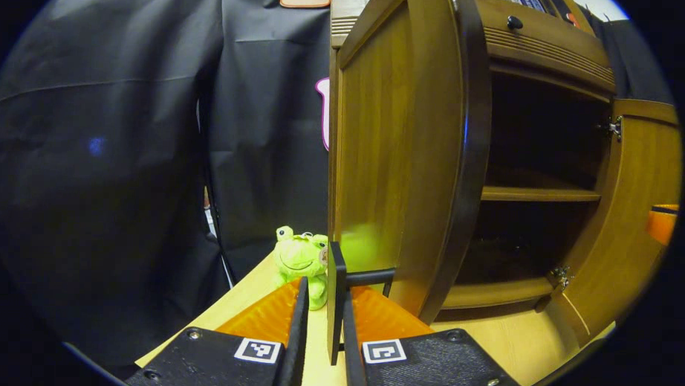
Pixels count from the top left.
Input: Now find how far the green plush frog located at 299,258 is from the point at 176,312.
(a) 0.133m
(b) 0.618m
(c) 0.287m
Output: b
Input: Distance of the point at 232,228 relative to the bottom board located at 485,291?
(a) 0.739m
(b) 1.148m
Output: a
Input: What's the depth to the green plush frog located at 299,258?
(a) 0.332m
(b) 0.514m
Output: b
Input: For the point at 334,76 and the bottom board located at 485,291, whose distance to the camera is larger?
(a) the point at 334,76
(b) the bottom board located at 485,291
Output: b
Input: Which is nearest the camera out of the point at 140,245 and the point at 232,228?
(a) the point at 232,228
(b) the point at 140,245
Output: b
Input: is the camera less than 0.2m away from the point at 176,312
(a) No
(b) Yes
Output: a
